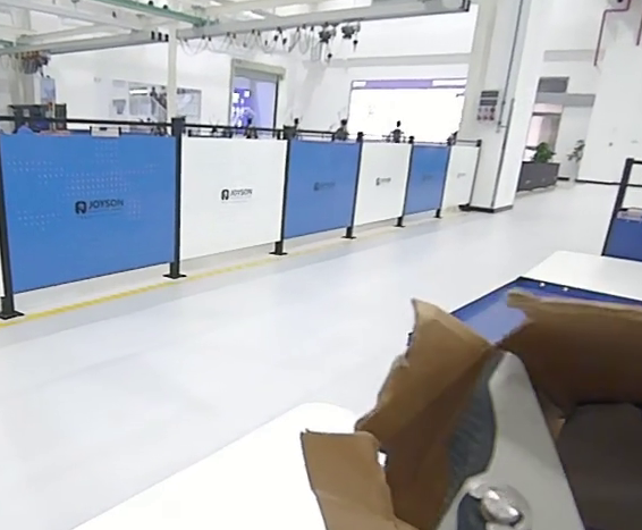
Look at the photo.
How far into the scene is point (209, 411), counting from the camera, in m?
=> approximately 2.167 meters
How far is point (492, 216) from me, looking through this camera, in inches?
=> approximately 280.9 inches
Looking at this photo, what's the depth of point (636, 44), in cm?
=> approximately 826.5 centimeters
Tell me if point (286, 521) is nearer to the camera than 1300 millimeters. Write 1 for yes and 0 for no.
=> 1
